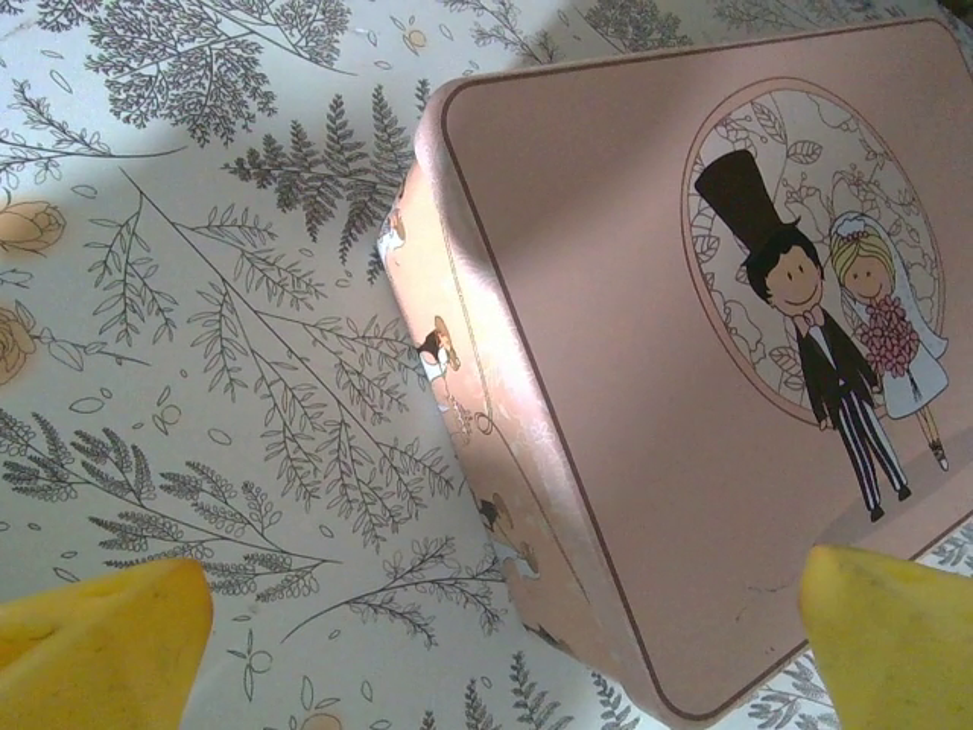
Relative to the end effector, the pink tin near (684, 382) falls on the right.
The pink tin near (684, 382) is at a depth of 16.5 cm.
